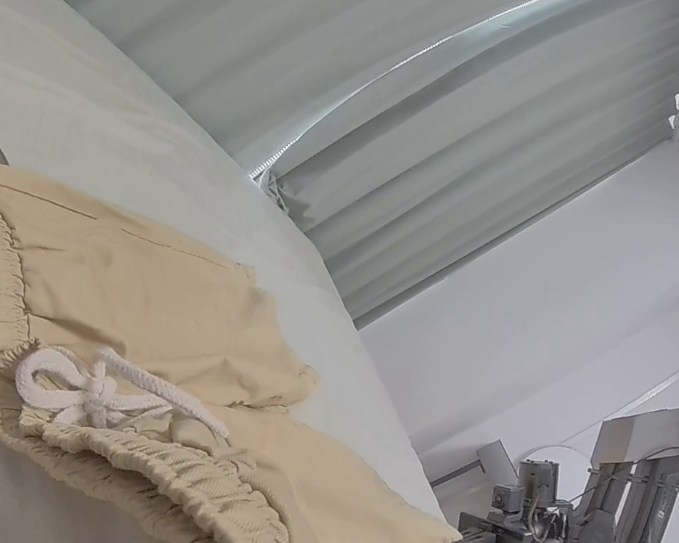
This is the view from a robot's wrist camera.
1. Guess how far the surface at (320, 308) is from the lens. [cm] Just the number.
104.1
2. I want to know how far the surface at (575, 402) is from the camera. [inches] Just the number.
90.9
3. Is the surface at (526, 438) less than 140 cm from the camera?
Nope.
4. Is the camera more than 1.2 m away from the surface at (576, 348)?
Yep.
